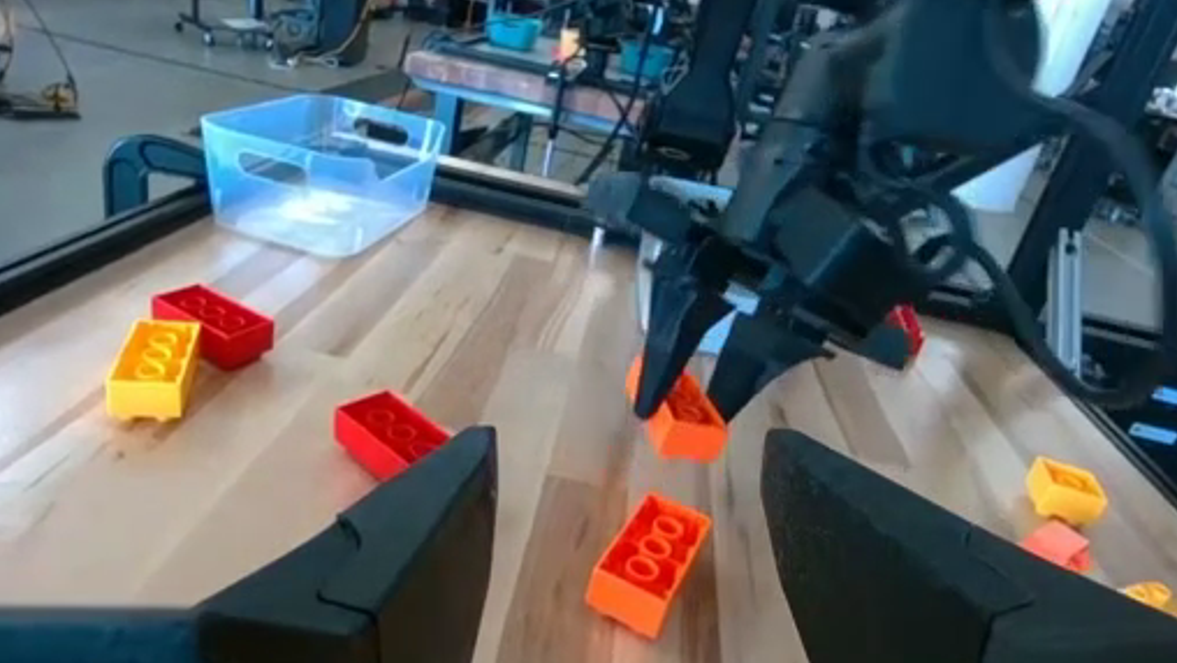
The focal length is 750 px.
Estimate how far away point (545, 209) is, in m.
0.754
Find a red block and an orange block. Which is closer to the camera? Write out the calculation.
Red block: pixel (237, 332), depth ~ 41.8 cm
Orange block: pixel (649, 557), depth ~ 31.8 cm
Comparison: 31.8 < 41.8
Answer: orange block
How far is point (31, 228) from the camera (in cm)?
234.5
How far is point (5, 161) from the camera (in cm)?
274.8
